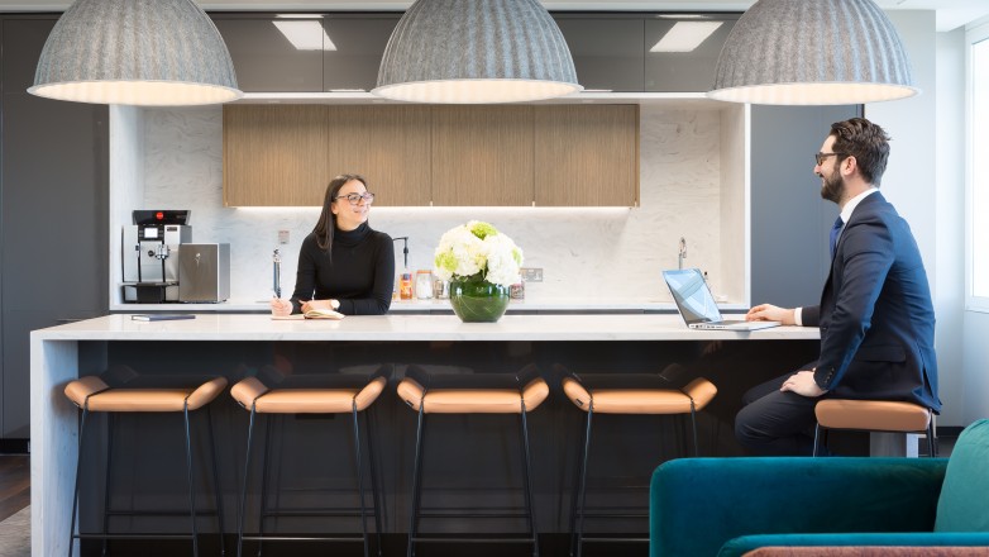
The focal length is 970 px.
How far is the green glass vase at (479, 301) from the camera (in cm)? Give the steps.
Edges: (448, 298), (510, 298)
Physical size: about 22.5 cm
Apparent size = 510 - 448 = 62 px
Depth = focal length * physical size / apparent size = 970 * 22.5 / 62 = 352.0 cm
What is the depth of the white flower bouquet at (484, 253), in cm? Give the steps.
Edges: (434, 253), (523, 253)
Physical size: about 32.4 cm
Apparent size = 523 - 434 = 89 px
Depth = focal length * physical size / apparent size = 970 * 32.4 / 89 = 353.1 cm
